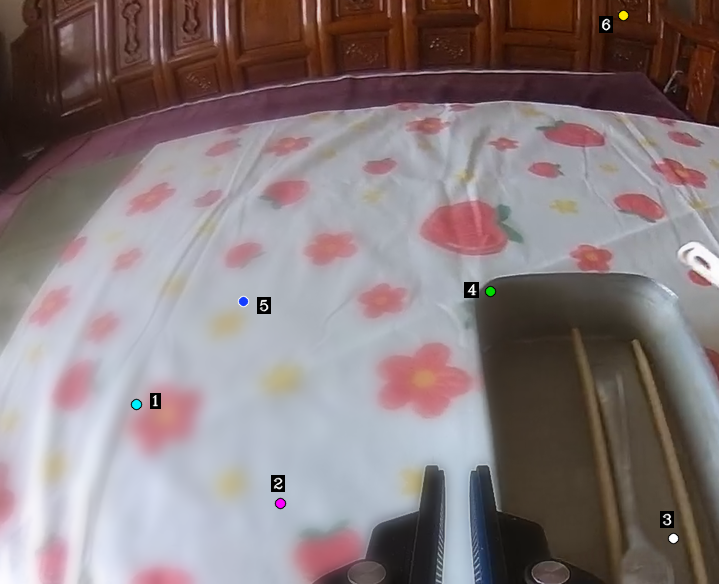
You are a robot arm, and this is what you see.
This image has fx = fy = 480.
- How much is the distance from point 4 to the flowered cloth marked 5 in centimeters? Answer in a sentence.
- The distance of point 4 from the flowered cloth marked 5 is about 19 cm.
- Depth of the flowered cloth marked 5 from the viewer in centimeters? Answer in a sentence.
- From the viewpoint of this photo, the flowered cloth marked 5 is 36 cm away.
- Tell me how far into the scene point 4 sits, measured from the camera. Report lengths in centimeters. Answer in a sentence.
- Point 4 appears at a camera distance of 25 cm.
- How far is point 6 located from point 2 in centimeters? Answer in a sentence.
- The segment joining point 6 and point 2 has a length of 133 cm.
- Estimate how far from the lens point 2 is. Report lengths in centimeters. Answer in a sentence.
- Measured from the camera, point 2 is 23 cm away.
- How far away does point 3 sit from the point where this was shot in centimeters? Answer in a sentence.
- Point 3 sits 17 cm from the camera.
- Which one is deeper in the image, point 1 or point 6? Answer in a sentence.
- Seen from the camera, of point 6 and point 1 the further one is point 6.
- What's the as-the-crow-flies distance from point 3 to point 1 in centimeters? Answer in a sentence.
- From point 3 to point 1 it is 34 cm.
